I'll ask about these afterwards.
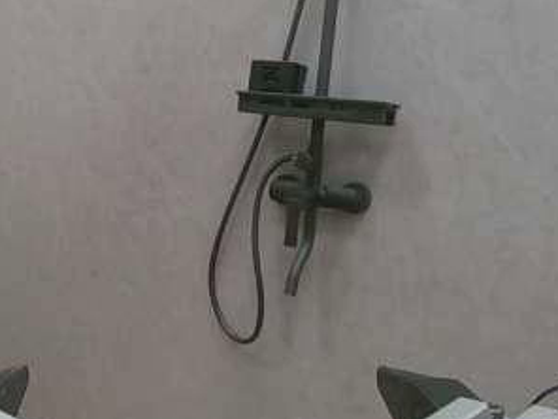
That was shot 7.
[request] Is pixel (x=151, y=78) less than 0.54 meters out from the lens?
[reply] No.
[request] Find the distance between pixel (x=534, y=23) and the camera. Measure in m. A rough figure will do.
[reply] 1.1 meters.
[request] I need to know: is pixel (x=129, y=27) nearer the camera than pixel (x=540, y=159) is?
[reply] No.
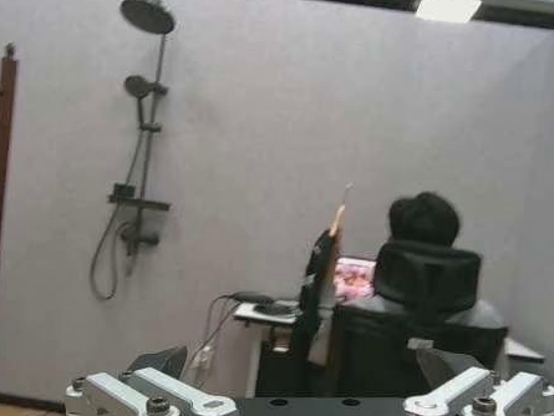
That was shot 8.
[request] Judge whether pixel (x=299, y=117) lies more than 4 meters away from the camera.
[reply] No.
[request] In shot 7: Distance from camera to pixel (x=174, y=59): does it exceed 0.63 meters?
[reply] Yes.
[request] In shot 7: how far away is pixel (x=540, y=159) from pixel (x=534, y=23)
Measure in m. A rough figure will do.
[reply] 0.2 meters.
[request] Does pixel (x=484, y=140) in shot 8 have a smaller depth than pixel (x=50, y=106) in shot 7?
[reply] No.
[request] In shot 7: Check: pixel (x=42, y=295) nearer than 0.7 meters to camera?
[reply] No.
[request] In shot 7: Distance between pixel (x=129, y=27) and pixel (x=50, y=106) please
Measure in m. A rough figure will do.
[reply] 0.3 meters.
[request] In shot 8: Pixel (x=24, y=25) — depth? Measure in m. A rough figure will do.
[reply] 2.1 meters.
